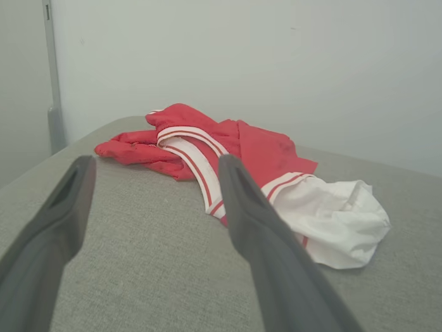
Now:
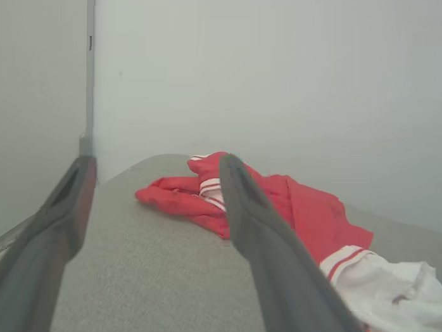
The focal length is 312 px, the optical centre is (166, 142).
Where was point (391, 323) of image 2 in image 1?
[325, 232]
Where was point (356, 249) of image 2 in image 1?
[297, 174]
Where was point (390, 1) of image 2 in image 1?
out of view
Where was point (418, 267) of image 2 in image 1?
[354, 184]
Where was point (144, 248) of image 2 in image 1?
[102, 195]
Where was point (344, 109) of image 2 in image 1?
[300, 58]
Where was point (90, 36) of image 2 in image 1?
[47, 4]
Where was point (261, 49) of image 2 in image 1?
[217, 3]
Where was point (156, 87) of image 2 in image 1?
[118, 52]
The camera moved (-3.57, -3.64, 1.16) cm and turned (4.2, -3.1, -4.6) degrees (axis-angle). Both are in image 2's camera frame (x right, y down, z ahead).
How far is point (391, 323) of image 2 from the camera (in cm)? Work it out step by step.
In image 1: (325, 232)
Lens distortion: too large to triangulate
Depth ≈ 23.1 cm
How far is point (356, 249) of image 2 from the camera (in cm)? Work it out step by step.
In image 1: (297, 174)
Lens distortion: too large to triangulate
Depth ≈ 29.9 cm
